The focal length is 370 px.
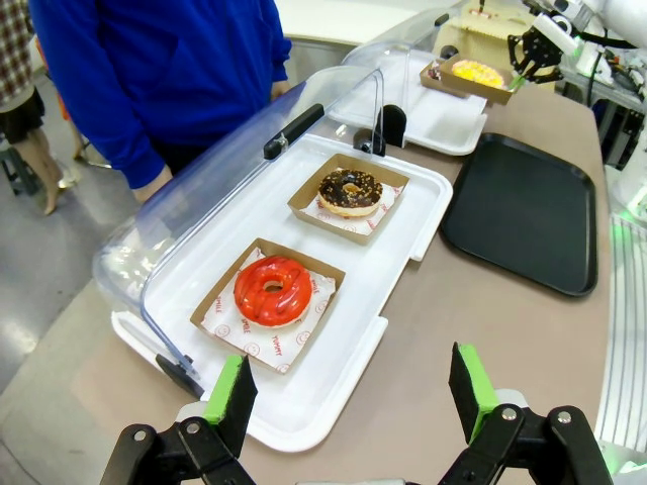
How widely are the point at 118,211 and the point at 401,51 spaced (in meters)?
2.02

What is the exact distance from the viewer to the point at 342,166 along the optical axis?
0.59 meters

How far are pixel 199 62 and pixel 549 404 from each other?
73.2 cm

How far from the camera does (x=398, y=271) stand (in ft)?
1.48

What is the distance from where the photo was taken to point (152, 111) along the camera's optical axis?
0.59 metres

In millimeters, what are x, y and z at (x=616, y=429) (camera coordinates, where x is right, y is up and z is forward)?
(465, -289, 393)

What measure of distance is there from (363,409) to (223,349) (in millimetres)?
172

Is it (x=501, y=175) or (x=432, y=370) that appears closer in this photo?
(x=432, y=370)

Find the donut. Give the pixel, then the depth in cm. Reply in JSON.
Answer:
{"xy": [477, 74], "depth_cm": 55.4}

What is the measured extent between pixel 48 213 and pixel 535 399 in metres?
2.77

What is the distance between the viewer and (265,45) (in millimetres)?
684

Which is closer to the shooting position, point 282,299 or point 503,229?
point 282,299

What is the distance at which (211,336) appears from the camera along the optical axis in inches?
15.79

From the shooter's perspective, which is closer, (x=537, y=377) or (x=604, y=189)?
(x=537, y=377)

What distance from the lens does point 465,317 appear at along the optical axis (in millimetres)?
422

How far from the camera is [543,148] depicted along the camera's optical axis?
0.66 metres

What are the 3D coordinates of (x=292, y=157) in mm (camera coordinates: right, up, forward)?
(-54, 159, 626)

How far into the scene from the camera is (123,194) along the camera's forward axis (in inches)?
82.62
